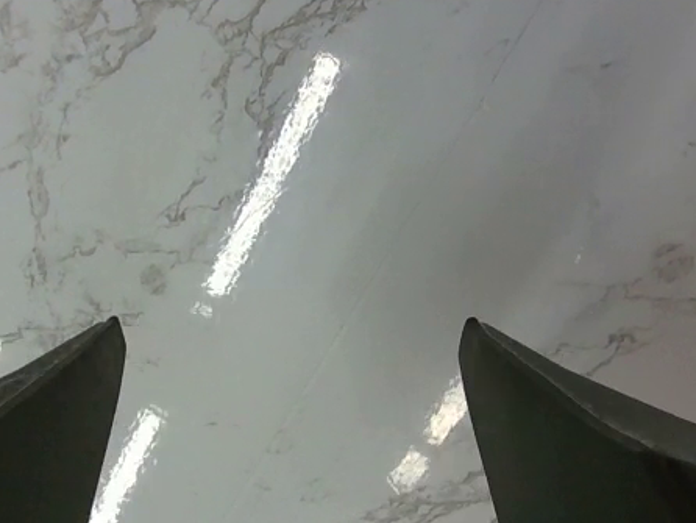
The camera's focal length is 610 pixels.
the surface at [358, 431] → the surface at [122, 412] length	11.1 centimetres
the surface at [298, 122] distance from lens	22.7 centimetres
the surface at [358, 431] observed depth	24.7 centimetres
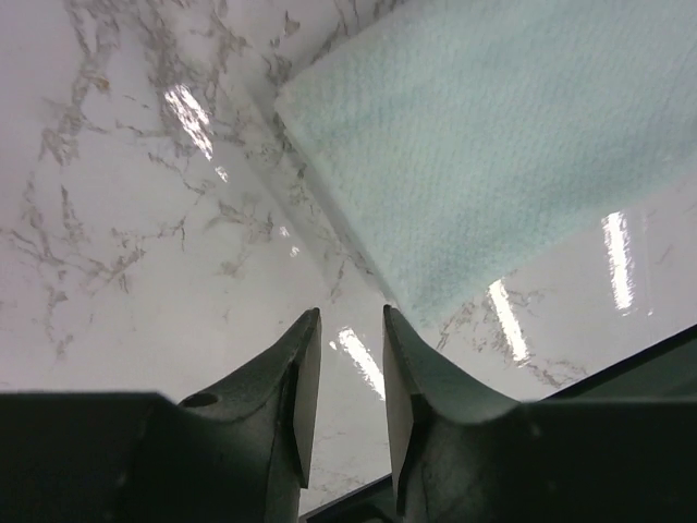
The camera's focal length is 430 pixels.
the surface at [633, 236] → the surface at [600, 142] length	7.7 centimetres
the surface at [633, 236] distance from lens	24.6 centimetres
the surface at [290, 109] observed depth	17.1 centimetres
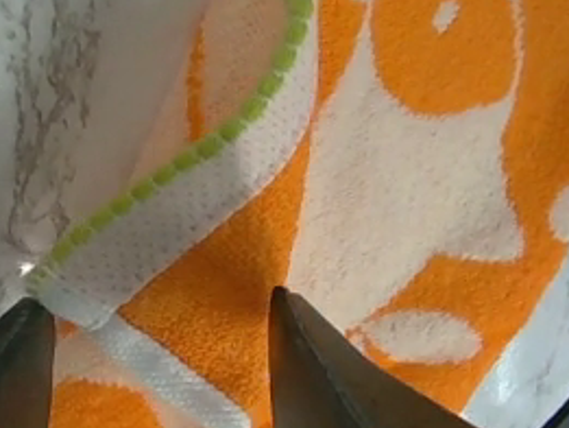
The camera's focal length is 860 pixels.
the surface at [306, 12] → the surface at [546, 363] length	28.1 centimetres
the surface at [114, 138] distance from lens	15.3 centimetres
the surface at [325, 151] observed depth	19.2 centimetres
